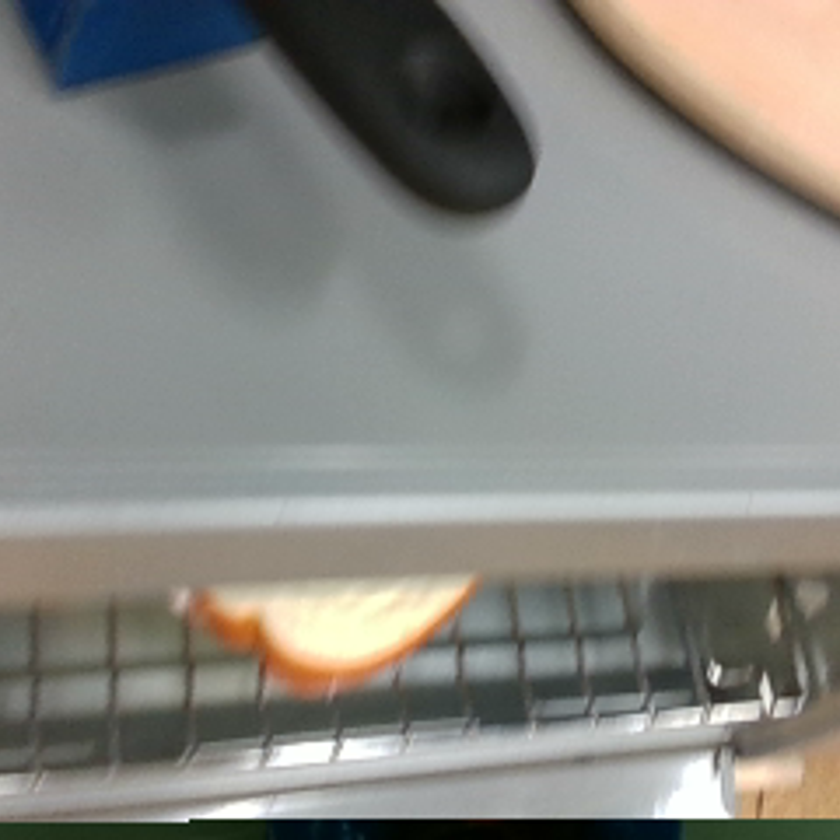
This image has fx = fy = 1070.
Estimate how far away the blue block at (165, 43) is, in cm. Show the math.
Physical size ≈ 3.7 cm
Edge pixels: (40, 43), (246, 43)
Size in pixels = 246 - 40 = 206 px
Distance = focal length · physical size / size in pixels = 1070 · 3.7 / 206 = 19.2 cm
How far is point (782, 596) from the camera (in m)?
0.329
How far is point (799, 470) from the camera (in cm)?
21.0
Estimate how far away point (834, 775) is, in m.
0.463
